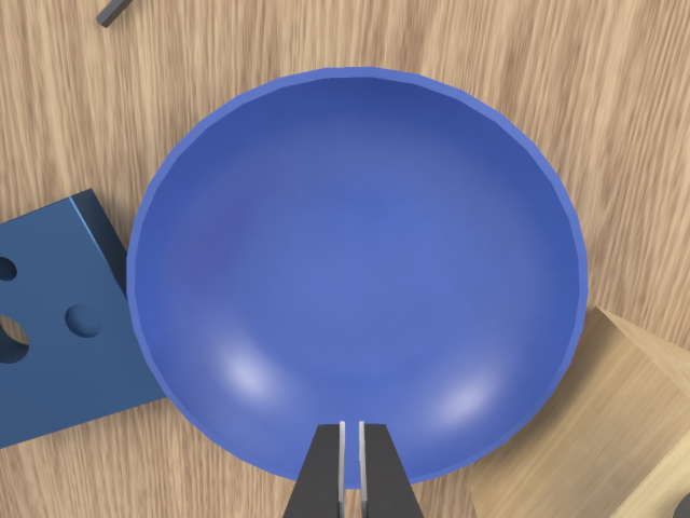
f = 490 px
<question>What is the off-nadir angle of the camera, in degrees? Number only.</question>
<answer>20</answer>
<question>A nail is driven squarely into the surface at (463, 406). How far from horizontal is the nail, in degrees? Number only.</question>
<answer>45</answer>
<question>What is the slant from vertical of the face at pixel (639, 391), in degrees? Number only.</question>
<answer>0</answer>
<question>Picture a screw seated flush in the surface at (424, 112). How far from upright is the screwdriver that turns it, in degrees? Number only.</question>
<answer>53</answer>
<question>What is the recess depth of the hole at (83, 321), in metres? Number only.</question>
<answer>0.003</answer>
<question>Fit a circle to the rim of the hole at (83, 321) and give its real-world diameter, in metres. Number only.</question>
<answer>0.016</answer>
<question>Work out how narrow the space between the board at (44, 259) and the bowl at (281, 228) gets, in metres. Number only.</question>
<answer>0.017</answer>
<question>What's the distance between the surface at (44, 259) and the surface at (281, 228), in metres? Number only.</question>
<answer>0.097</answer>
